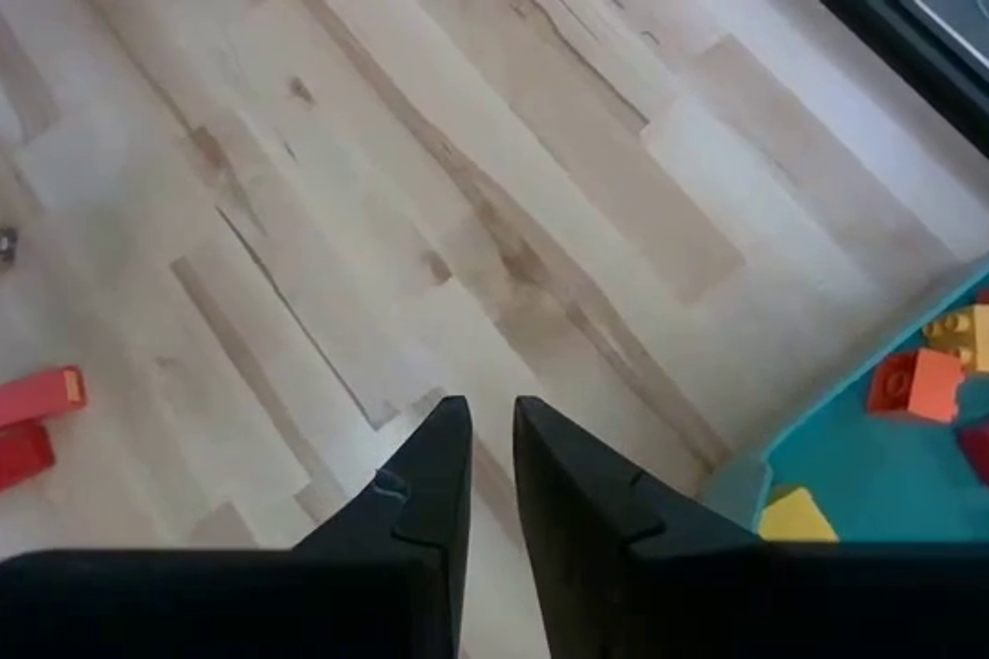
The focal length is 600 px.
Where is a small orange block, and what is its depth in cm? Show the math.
Pixel: (918, 378)
Edge pixels: (912, 418), (921, 348)
Apparent size = √((921 - 912)² + (418 - 348)²) = 71 px
Physical size ≈ 3.4 cm
Distance from the camera = focal length · physical size / apparent size = 600 · 3.4 / 71 = 28.7 cm
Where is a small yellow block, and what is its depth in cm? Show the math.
Pixel: (975, 332)
Edge pixels: (972, 306), (972, 372)
Apparent size = 372 - 306 = 66 px
Physical size ≈ 3.1 cm
Distance from the camera = focal length · physical size / apparent size = 600 · 3.1 / 66 = 28.2 cm
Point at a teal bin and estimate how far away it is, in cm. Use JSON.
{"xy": [881, 467], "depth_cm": 30.0}
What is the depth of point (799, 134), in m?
0.338
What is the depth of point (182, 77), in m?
0.378
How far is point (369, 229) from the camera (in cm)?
35.0
